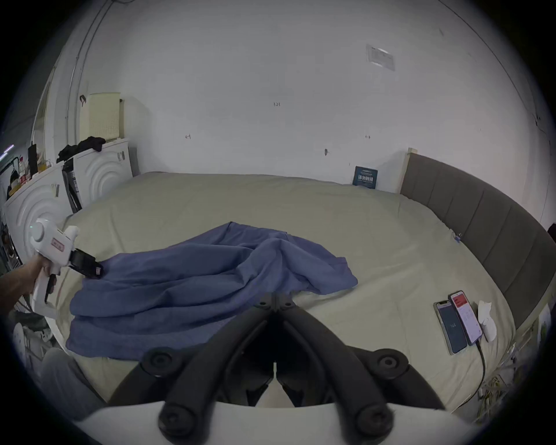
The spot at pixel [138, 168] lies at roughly 110.8 centimetres from the camera.
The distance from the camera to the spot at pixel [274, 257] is 28.3 centimetres.
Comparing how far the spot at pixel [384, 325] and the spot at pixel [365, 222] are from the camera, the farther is the spot at pixel [365, 222].
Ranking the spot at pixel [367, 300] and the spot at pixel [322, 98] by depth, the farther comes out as the spot at pixel [322, 98].
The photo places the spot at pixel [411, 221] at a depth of 54.0 centimetres.
